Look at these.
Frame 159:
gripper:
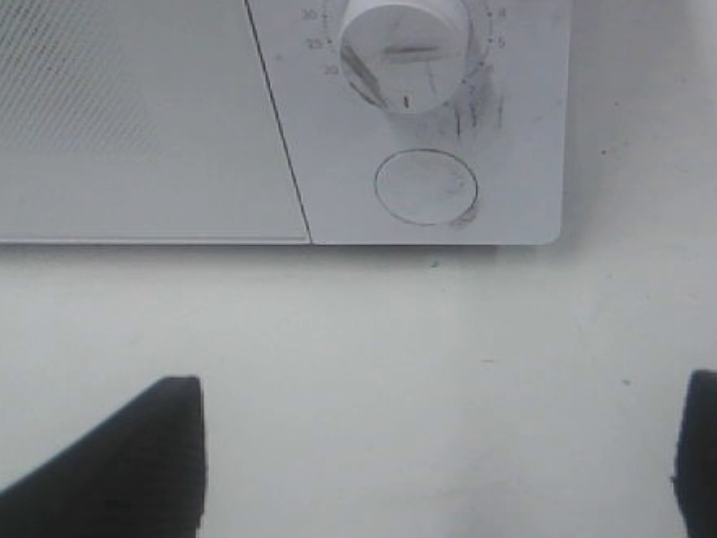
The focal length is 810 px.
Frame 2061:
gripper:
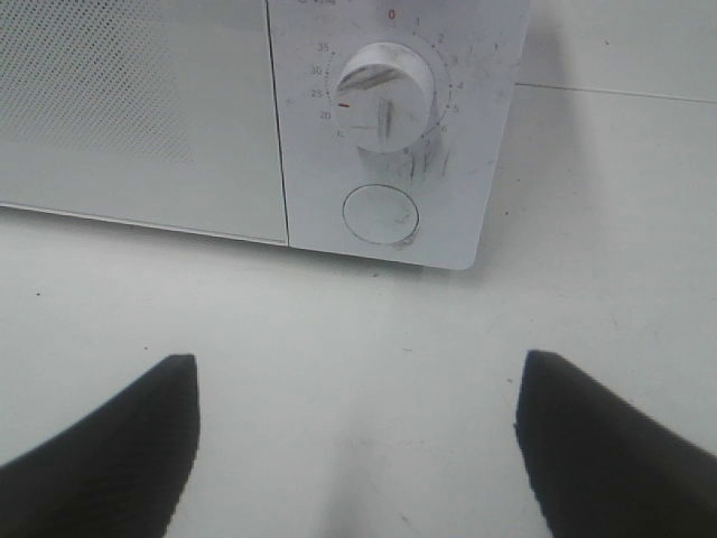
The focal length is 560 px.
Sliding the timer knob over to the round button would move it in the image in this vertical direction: down.
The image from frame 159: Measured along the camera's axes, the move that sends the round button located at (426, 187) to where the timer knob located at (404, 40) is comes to 5 mm to the left, 37 mm up and 59 mm back.
